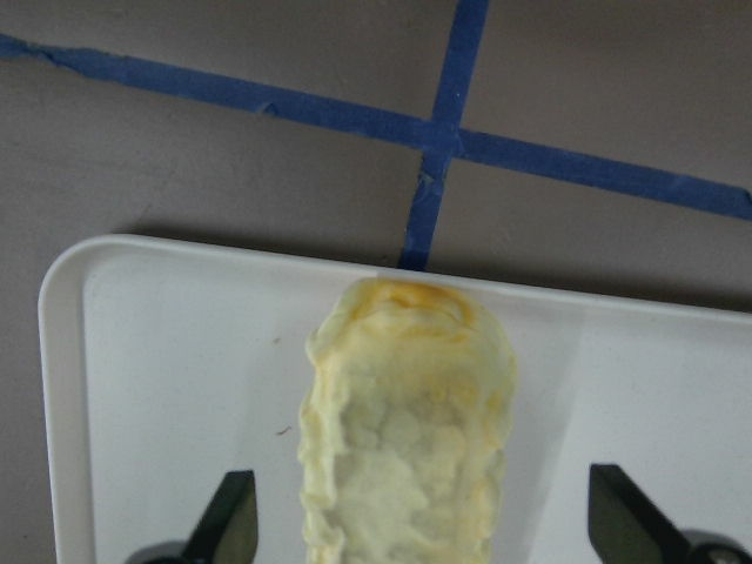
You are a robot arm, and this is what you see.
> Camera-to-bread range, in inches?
6.5
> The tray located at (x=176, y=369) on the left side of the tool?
Yes.
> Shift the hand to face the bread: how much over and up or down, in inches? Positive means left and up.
[0.1, 0.7]
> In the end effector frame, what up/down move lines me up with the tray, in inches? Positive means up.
0.6
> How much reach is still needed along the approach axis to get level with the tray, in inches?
2.3
